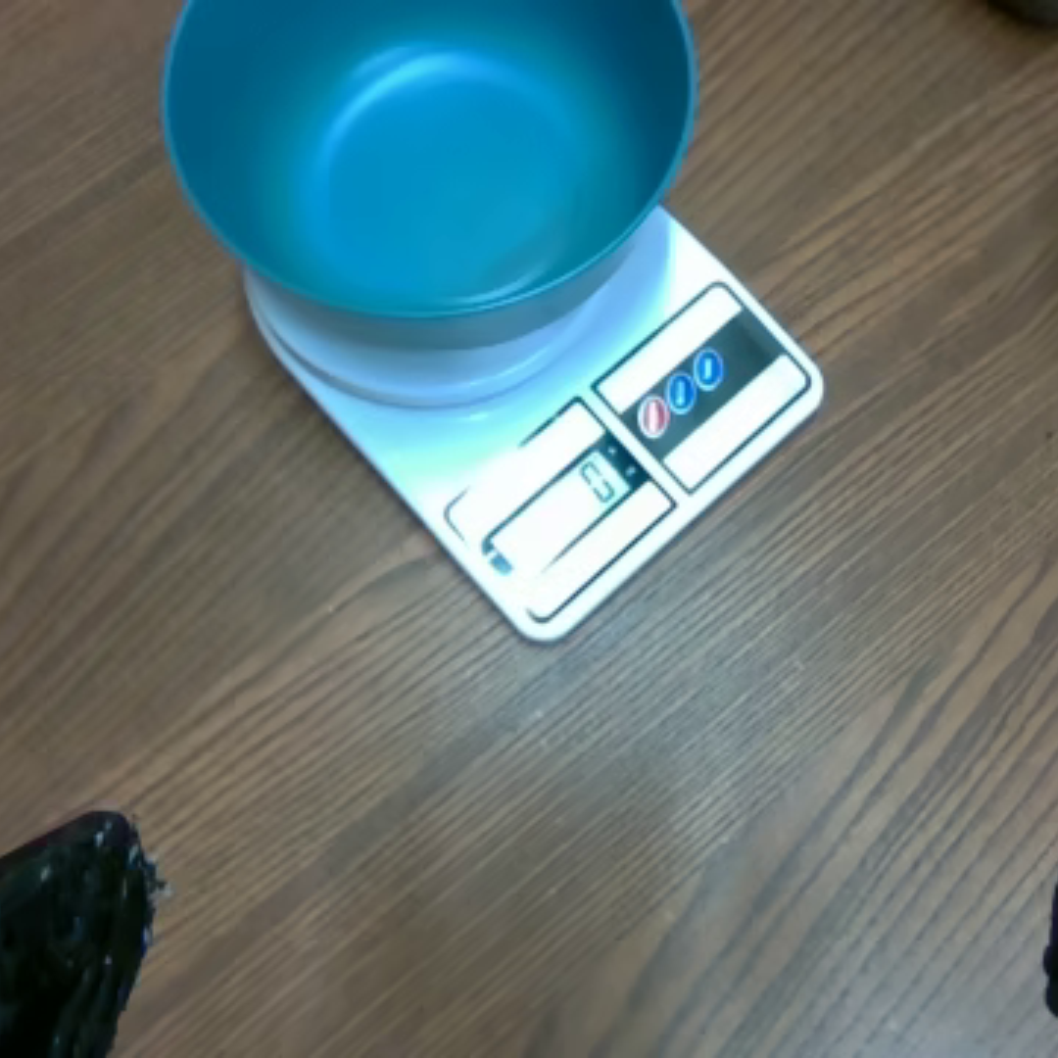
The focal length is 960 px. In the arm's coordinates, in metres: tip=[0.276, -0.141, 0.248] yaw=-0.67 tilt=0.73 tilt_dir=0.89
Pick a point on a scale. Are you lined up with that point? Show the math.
Scale: at (562, 439)
Going straight down, the gripper lands at: (599, 819)
Offset right in the image ≈ -0.016 m
Offset up in the image ≈ 0.135 m
Image right, in the arm's axes = (cos(yaw), sin(yaw)) = (cos(-0.67), sin(-0.67)) = (0.784, -0.621)
Image up, in the arm's axes = (-sin(yaw), cos(yaw)) = (0.621, 0.784)
Move = offset right × image right + offset up × image up = -0.016 × (0.784, -0.621) + 0.135 × (0.621, 0.784) = (0.071, 0.116) m
Target = tip + move = (0.276, -0.141) + (0.071, 0.116) = (0.347, -0.025) m
Length of the move = √(0.071² + 0.116²) = 0.136 m
Lined up (within 0.02 m)? 0.136 ≥ 0.02, so no
